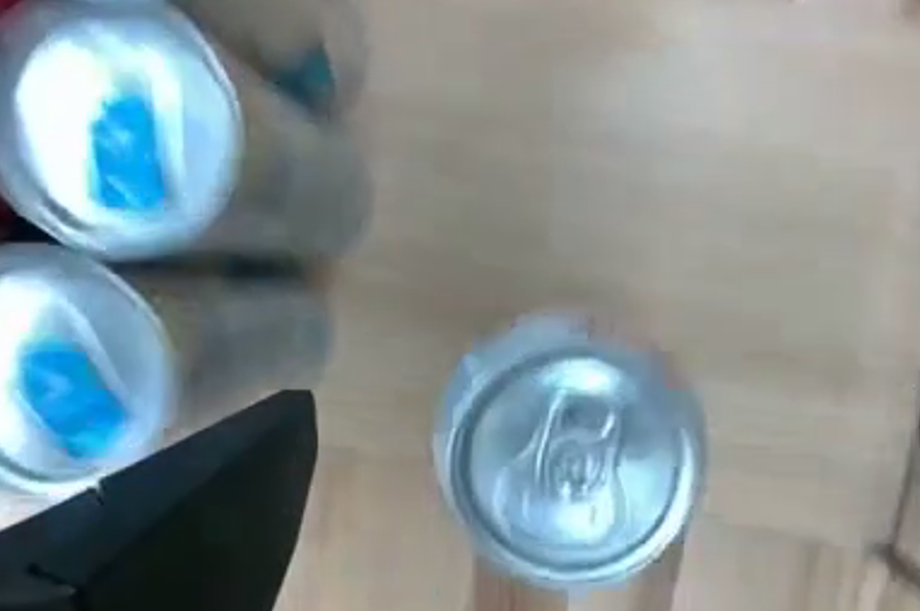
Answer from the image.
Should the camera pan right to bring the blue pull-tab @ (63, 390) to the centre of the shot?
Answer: no
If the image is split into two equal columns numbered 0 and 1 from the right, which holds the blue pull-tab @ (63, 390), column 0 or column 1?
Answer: column 1
